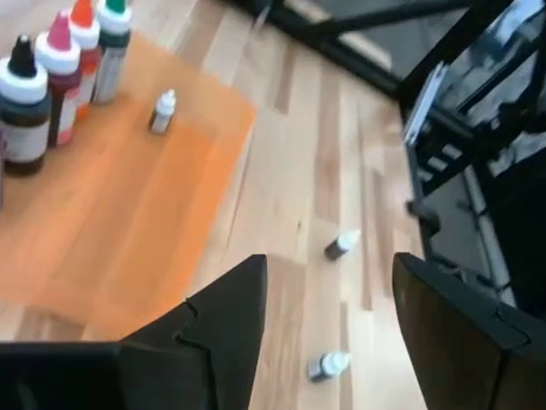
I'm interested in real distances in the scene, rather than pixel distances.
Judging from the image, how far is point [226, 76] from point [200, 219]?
About 23.7 cm.

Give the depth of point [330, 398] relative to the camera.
About 34.7 cm.

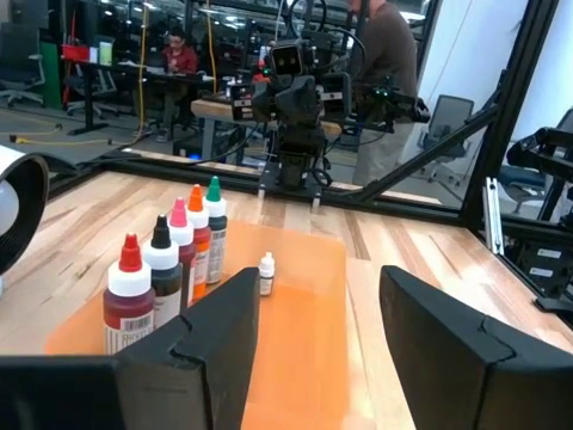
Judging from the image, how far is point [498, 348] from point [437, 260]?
About 58.2 cm.

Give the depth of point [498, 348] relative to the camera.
About 6.0 cm.

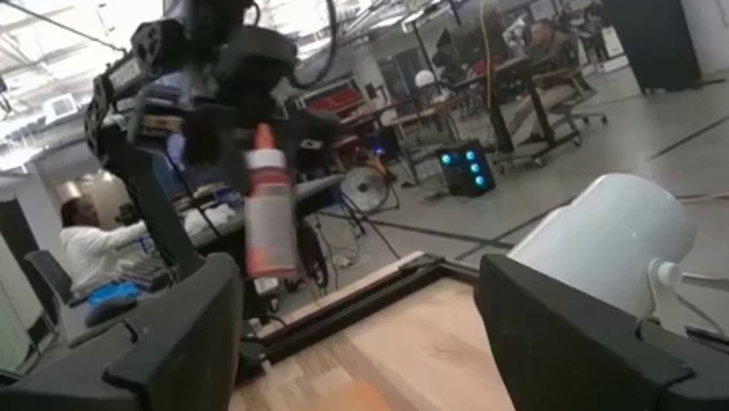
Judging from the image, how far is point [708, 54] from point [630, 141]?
About 117.1 cm.

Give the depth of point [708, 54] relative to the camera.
About 479.8 cm.

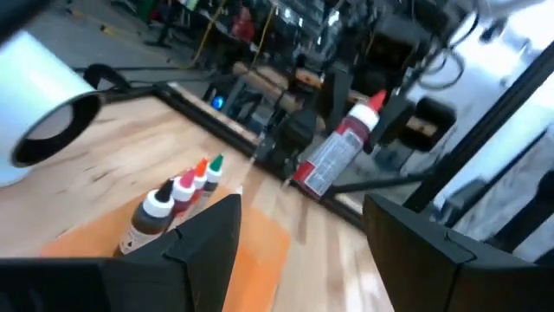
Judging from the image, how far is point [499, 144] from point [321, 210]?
About 341.0 cm.

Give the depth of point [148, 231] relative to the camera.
About 28.5 cm.

